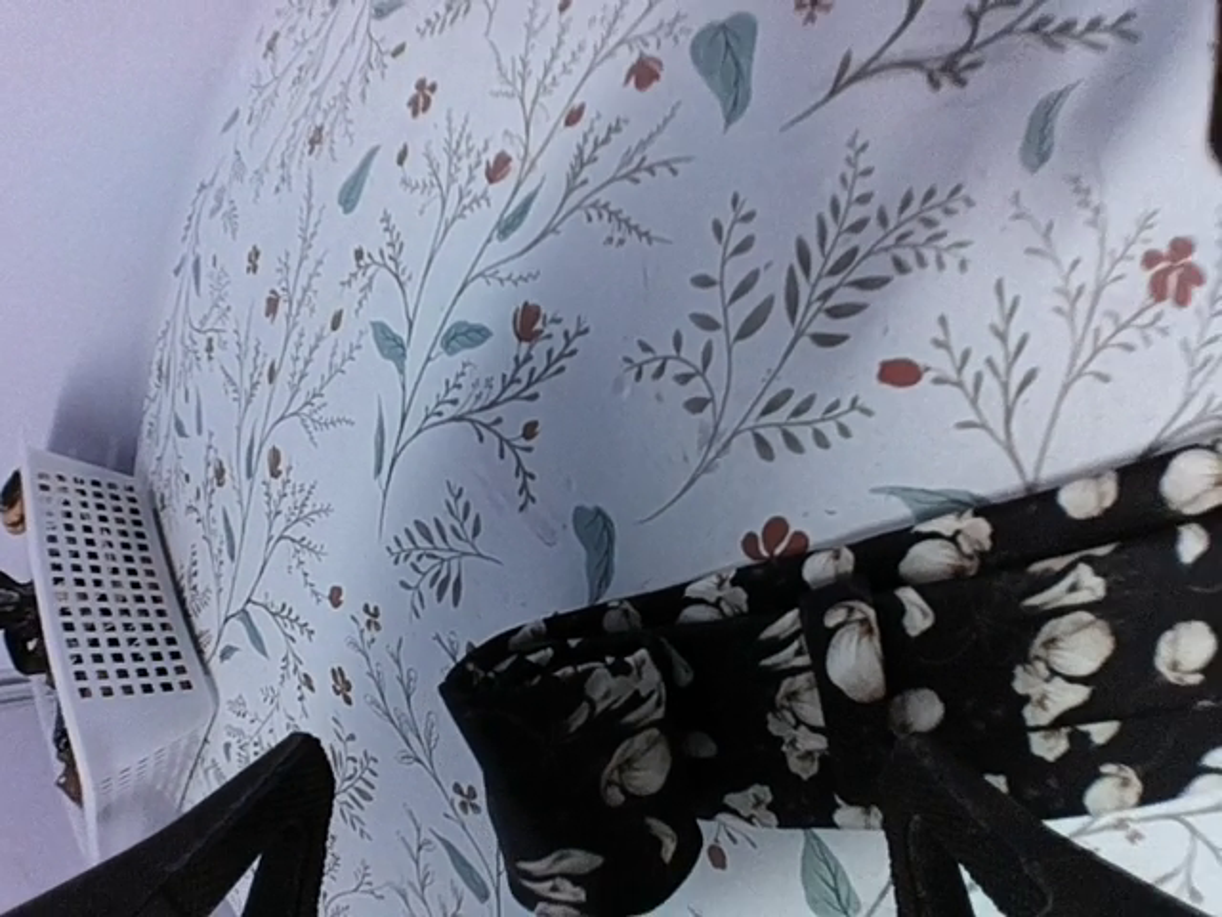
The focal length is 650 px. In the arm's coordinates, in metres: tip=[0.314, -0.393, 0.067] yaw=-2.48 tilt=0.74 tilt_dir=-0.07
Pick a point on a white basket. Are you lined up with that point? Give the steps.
White basket: at (134, 686)
Where the gripper would land if lowered vertically: (739, 686)
Offset right in the image ≈ -0.333 m
Offset up in the image ≈ -0.078 m
Image right, in the arm's axes = (cos(yaw), sin(yaw)) = (cos(-2.48), sin(-2.48)) = (-0.789, -0.614)
Image up, in the arm's axes = (-sin(yaw), cos(yaw)) = (0.614, -0.789)
Move = offset right × image right + offset up × image up = -0.333 × (-0.789, -0.614) + (-0.078) × (0.614, -0.789) = (0.215, 0.266) m
New position = tip + move = (0.314, -0.393) + (0.215, 0.266) = (0.529, -0.127) m
Distance to move = √(0.215² + 0.266²) = 0.342 m
Lined up (within 0.02 m)? 0.342 ≥ 0.02, so no
